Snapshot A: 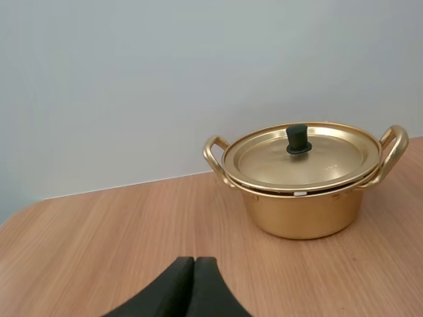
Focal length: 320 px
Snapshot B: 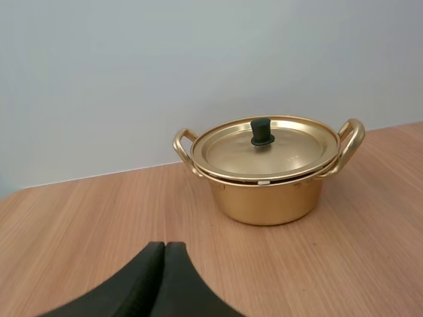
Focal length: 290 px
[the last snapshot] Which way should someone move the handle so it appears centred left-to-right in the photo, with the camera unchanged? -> left
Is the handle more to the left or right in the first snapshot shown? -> right
